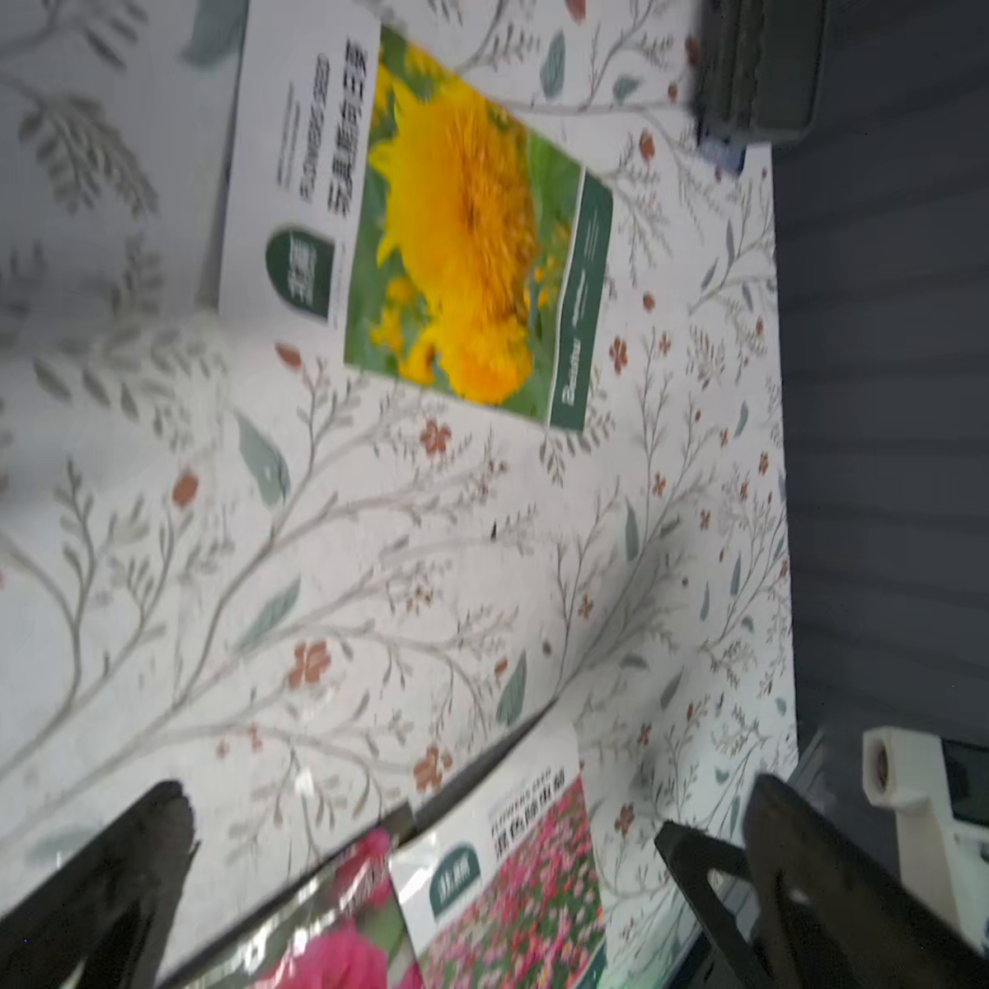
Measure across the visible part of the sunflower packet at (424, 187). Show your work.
Actual size ≈ 11.2 cm
Edges: (369, 370), (458, 76)
Apparent size = √((458 - 369)² + (370 - 76)²) = 307 px
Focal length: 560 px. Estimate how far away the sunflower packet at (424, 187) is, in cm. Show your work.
Depth = focal length · actual size / apparent size = 560 · 11.2 / 307 = 20.4 cm
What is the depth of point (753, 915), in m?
0.298
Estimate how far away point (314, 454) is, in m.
0.185
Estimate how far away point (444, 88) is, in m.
0.207
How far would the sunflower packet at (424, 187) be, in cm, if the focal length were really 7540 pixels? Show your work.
Depth = focal length · actual size / apparent size = 7540 · 11.2 / 307 = 275.1 cm
